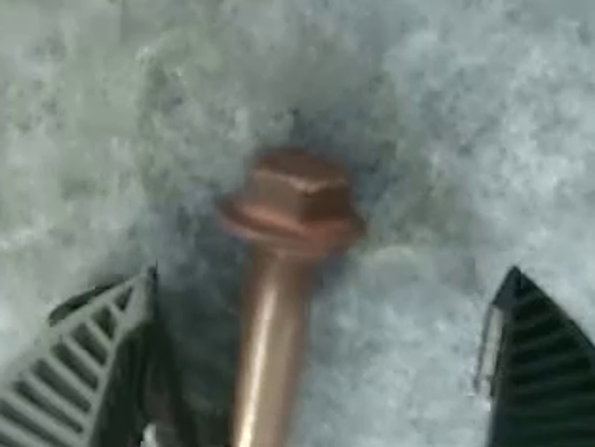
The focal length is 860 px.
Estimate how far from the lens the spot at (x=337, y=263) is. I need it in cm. roughly 14.0cm
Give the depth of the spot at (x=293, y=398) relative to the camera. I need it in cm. roughly 14.3cm
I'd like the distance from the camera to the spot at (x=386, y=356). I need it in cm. roughly 14.3cm
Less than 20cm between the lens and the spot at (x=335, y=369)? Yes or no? yes
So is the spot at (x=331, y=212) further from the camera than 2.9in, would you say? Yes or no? yes
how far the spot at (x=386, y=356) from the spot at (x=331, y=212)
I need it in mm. roughly 27mm
